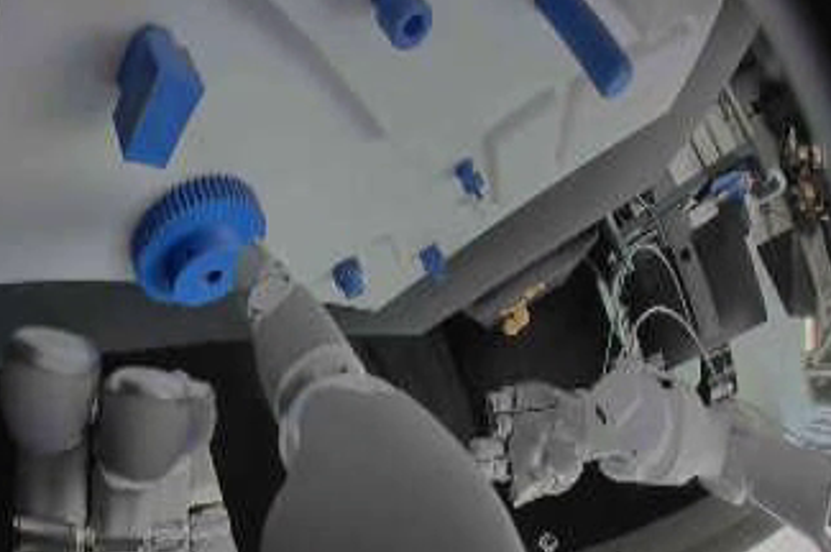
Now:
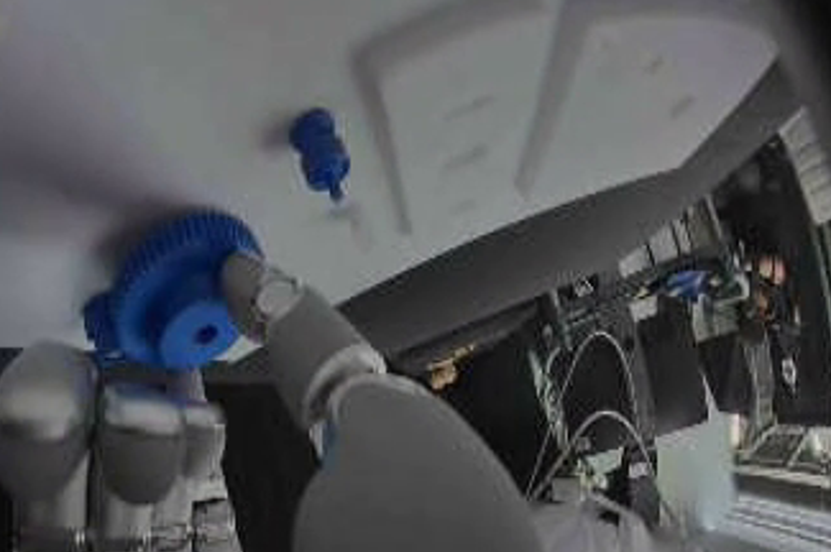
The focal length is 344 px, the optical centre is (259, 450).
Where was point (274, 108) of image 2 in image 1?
[450, 163]
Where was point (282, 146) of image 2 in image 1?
[448, 177]
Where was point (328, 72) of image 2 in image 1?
[472, 147]
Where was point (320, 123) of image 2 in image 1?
[468, 167]
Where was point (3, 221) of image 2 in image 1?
[337, 215]
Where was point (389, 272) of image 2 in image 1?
[483, 229]
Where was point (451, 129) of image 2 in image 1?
[520, 154]
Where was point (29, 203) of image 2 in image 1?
[351, 207]
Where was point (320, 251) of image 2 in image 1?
[450, 224]
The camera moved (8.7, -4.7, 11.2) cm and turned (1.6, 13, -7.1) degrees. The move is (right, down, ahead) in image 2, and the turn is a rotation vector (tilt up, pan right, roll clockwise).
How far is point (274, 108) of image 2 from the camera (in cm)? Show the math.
In image 1: (450, 163)
Lens distortion: too large to triangulate
Depth by eye ≈ 7.5 cm
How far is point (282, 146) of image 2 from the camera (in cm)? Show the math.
In image 1: (448, 177)
Lens distortion: too large to triangulate
Depth by eye ≈ 8.9 cm
